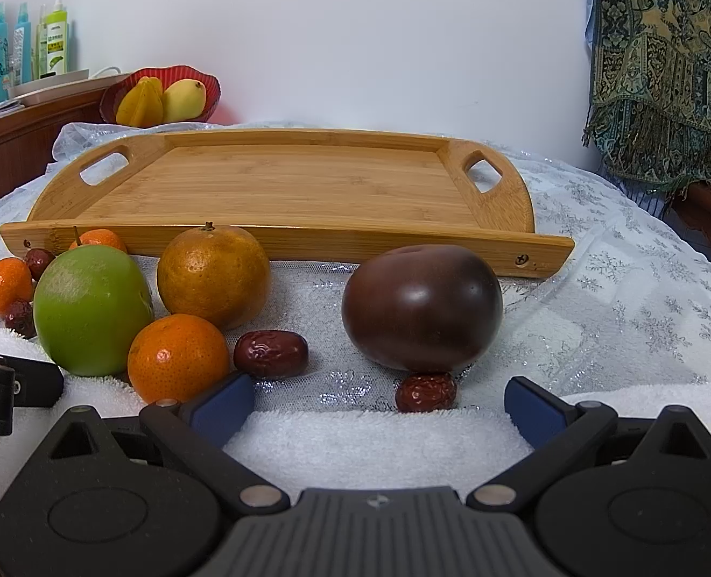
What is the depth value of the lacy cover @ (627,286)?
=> About 0.222 m
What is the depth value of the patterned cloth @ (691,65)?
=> About 0.470 m
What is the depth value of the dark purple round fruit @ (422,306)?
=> About 0.138 m
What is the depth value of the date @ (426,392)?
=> About 0.144 m
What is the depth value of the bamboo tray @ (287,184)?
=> About 0.308 m
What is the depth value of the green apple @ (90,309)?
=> About 0.131 m
